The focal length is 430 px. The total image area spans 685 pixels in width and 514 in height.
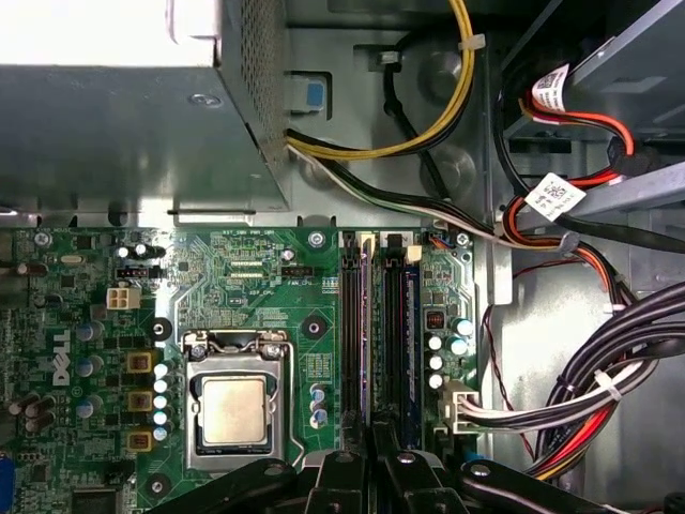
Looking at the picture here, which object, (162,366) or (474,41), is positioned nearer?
(474,41)

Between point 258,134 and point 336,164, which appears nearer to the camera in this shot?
point 258,134

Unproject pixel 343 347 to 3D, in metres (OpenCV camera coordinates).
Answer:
(0.001, 0.041, 0.205)

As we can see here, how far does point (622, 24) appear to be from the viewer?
0.133 metres

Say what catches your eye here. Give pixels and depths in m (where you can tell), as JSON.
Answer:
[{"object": "power supply box", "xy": [119, 118], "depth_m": 0.090}, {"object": "processor", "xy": [233, 411], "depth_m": 0.199}, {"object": "narrow strip", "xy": [367, 322]}]

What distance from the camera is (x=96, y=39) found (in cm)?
6.8

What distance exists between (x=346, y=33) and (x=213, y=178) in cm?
13.3

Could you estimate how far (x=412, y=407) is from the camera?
19.3cm

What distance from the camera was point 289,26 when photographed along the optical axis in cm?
22.5

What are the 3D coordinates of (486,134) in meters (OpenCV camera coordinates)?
(0.078, -0.069, 0.226)

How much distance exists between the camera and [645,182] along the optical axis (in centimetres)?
11.5

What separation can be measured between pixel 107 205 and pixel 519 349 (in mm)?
220

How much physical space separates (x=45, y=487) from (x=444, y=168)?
0.827ft

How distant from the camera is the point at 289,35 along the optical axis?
22.3cm

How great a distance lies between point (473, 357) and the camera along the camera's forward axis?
20.6 cm

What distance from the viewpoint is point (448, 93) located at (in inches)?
8.96

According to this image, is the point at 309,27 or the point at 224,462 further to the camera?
the point at 309,27

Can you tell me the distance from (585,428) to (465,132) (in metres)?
0.151
